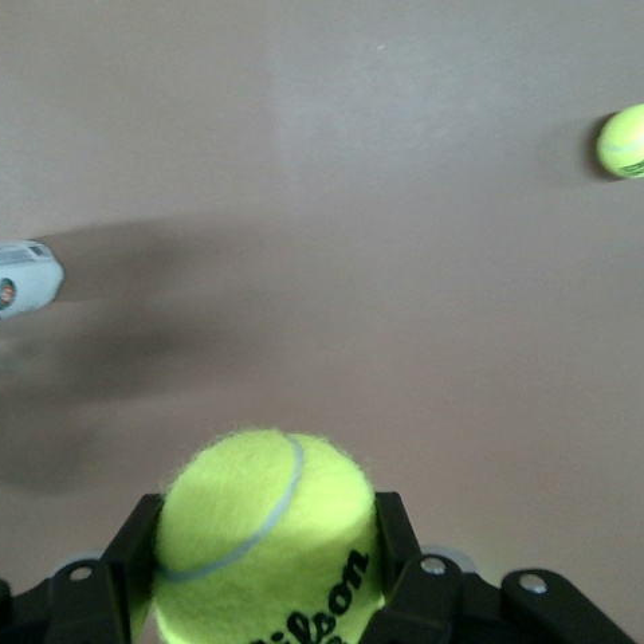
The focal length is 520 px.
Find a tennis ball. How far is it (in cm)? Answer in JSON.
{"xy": [267, 544], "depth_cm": 12.2}
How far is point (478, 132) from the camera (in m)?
0.52
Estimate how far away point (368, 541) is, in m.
0.13
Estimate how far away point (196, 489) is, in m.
0.14
